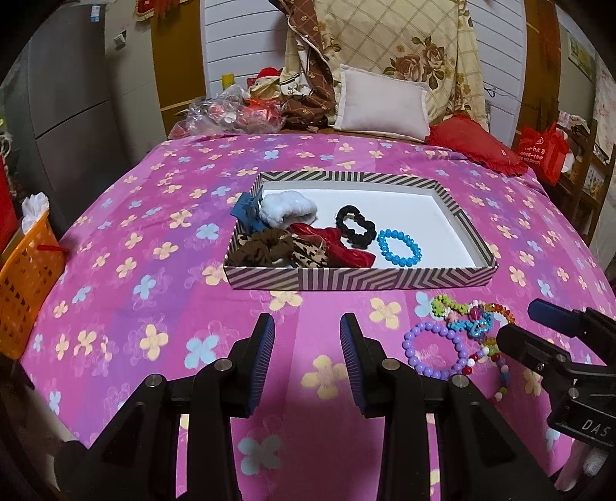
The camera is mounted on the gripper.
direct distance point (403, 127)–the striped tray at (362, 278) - 84.1 cm
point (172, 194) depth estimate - 43.6 cm
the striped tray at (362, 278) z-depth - 23.7 cm
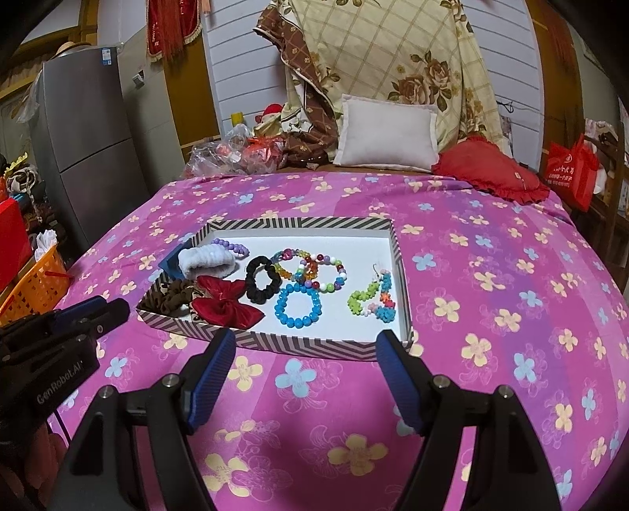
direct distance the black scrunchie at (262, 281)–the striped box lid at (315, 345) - 14.6 cm
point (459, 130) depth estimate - 72.4 cm
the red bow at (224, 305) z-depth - 27.0 cm
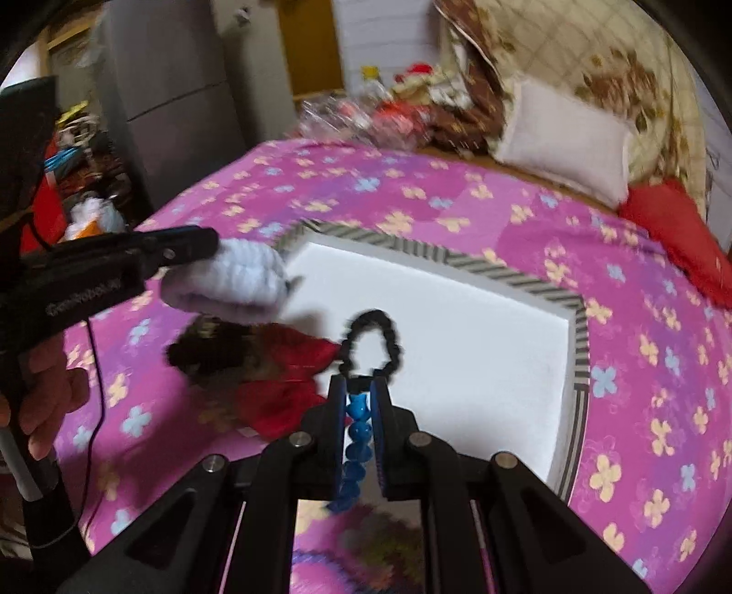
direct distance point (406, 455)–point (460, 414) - 13.4 cm
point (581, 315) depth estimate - 19.3 cm
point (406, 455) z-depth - 7.4 cm
